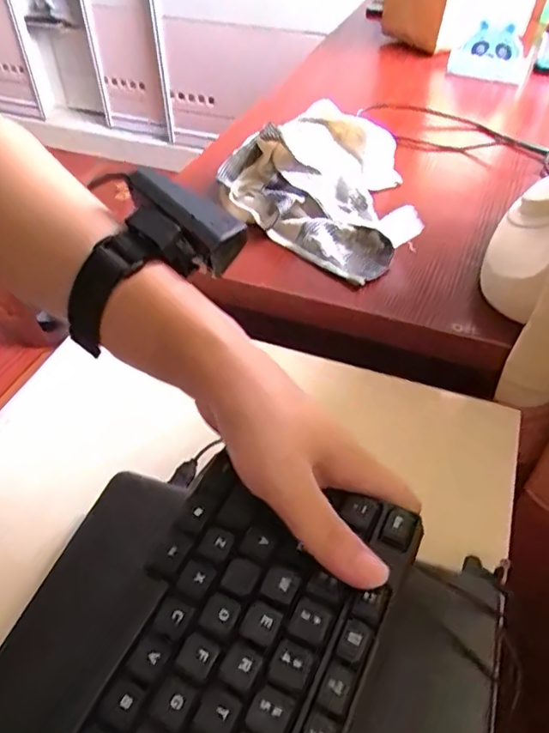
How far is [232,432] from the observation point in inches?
10.56

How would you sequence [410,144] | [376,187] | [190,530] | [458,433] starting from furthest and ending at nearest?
1. [410,144]
2. [376,187]
3. [458,433]
4. [190,530]

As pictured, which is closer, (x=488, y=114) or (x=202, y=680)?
(x=202, y=680)

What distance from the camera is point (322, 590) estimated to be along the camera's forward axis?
0.248m

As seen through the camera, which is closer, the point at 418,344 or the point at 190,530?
the point at 190,530

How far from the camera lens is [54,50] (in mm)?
1895

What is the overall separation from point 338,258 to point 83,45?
1807mm

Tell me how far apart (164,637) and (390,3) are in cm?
97.0

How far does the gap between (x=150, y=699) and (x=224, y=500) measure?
0.309 ft

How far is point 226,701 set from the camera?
0.725 ft

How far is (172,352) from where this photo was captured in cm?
28.8

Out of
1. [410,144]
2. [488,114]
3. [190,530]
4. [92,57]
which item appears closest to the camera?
[190,530]

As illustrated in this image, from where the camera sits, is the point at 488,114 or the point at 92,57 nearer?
the point at 488,114

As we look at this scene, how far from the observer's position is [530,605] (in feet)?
1.704

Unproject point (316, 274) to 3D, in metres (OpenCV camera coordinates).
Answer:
(0.039, -0.085, 0.506)

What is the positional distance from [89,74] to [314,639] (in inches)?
83.28

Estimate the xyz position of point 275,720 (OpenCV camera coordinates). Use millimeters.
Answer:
(0, 137, 214)

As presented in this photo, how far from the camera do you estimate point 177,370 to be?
0.292 metres

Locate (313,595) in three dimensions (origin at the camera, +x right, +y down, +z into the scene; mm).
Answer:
(17, 102, 247)

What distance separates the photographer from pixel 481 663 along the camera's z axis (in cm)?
27.9

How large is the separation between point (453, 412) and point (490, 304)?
0.099 m

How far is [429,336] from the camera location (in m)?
0.454

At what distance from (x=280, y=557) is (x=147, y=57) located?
6.116 ft
